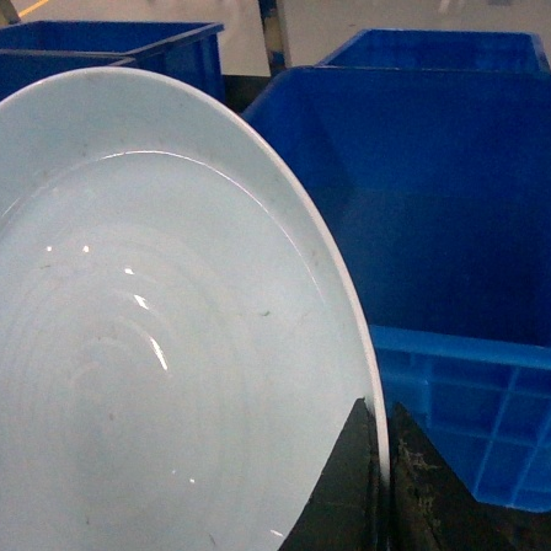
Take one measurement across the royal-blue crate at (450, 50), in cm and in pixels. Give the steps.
Actual span ~ 33.4 cm
Opposite edges: (341, 47), (544, 53)
Span in the image = sqrt((544 - 341)**2 + (53 - 47)**2) = 203 px
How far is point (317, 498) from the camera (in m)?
0.07
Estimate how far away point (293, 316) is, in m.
0.11
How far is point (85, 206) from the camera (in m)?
0.14
